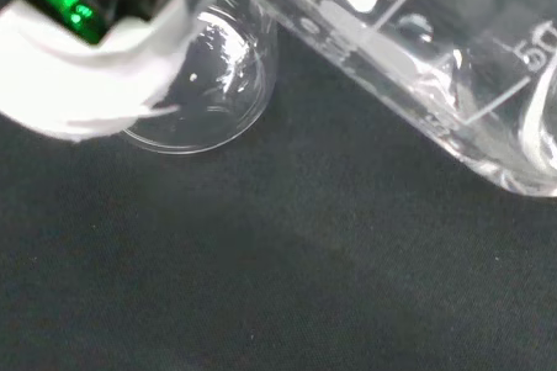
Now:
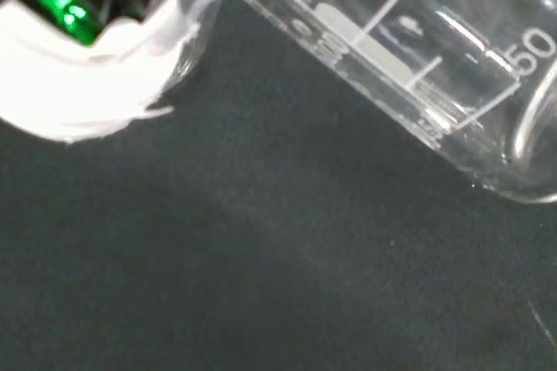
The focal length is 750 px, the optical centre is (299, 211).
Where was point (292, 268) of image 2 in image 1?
[383, 292]
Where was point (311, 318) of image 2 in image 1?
[409, 345]
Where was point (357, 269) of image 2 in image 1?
[458, 288]
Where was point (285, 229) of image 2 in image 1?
[371, 253]
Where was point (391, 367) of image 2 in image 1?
out of view
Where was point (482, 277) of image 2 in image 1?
out of view
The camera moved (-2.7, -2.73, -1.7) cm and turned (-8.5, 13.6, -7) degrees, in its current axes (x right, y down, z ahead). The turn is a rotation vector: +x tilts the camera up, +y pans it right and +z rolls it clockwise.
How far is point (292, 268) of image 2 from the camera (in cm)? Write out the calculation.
In image 1: (383, 292)
Lens distortion: small
Without the rotation = (383, 292) rotated by (8.5, -13.6, 7) degrees = (201, 179)
Disparity in x = 201 - 292 = -91 px
Pixels from centre = 201 - 299 = -98 px
Depth = (focal length × move right - pixels from centre × move ahead) / disparity = (750 × (-2.7) - (-98) × (-1.7)) / (-91) = (-2025 - 166.6) / (-91) = -2191.6 / (-91) = 24.1 cm
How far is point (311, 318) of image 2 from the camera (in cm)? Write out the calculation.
In image 1: (409, 345)
Lens distortion: small
Without the rotation = (409, 345) rotated by (8.5, -13.6, 7) degrees = (220, 233)
Disparity in x = 220 - 311 = -91 px
Pixels from centre = 220 - 299 = -79 px
Depth = (focal length × move right - pixels from centre × move ahead) / disparity = (750 × (-2.7) - (-79) × (-1.7)) / (-91) = (-2025 - 134.3) / (-91) = -2159.3 / (-91) = 23.7 cm
